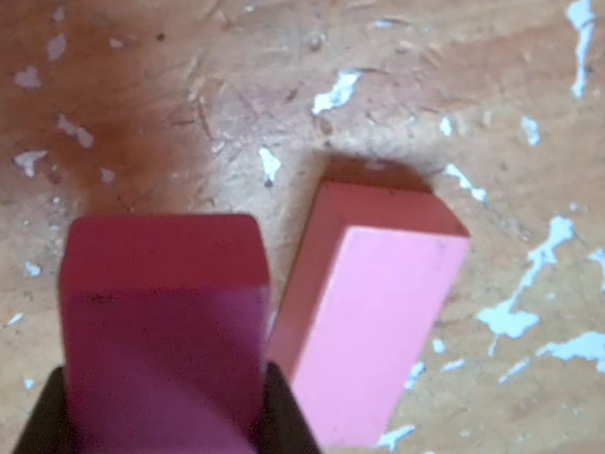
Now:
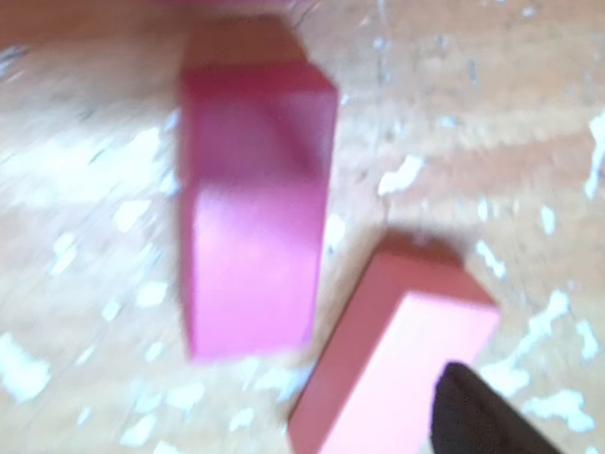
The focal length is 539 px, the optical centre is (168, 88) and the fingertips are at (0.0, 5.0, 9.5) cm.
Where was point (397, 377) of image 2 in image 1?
[355, 325]
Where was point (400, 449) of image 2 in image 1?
[377, 406]
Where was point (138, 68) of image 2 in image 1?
out of view
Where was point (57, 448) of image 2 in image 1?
[9, 416]
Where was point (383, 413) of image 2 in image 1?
[350, 366]
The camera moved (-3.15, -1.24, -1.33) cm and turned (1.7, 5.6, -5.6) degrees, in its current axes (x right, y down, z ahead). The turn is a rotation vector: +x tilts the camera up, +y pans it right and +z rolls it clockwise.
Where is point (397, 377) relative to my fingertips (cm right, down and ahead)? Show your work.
Match in image 1: (355, 325)
Lens distortion: small
Corrected for the turn = (355, 325) rotated by (-1.7, -5.6, 5.6) degrees = (276, 352)
Disparity in x = 276 - 397 = -121 px
Pixels from centre = 276 - 168 = 108 px
Depth = (focal length * move right - pixels from centre * move ahead) / disparity = (539 * (-3.15) - 108 * (-1.33)) / (-121) = (-1697.85 - (-143.64)) / (-121) = -1554.21 / (-121) = 12.8 cm
Right of the camera ~ 5.5 cm
Down from the camera ~ 6.4 cm
Offset = (right, down, depth) - fingertips = (5.5, 6.4, 12.8) - (0.0, 5.0, 9.5) = (5.5, 1.4, 3.3) cm
Would closing now pinch that exact spot? no
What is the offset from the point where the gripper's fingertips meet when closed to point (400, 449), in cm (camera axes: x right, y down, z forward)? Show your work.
Match in image 1: (377, 406)
Lens distortion: small
Corrected for the turn = (377, 406) rotated by (-1.7, -5.6, 5.6) degrees = (290, 434)
Disparity in x = 290 - 400 = -110 px
Pixels from centre = 290 - 168 = 122 px
Depth = (focal length * move right - pixels from centre * move ahead) / disparity = (539 * (-3.15) - 122 * (-1.33)) / (-110) = (-1697.85 - (-162.26)) / (-110) = -1535.59 / (-110) = 14.0 cm
Right of the camera ~ 6.0 cm
Down from the camera ~ 8.8 cm
Offset = (right, down, depth) - fingertips = (6.0, 8.8, 14.0) - (0.0, 5.0, 9.5) = (6.0, 3.8, 4.5) cm
Would closing now pinch that exact spot? no
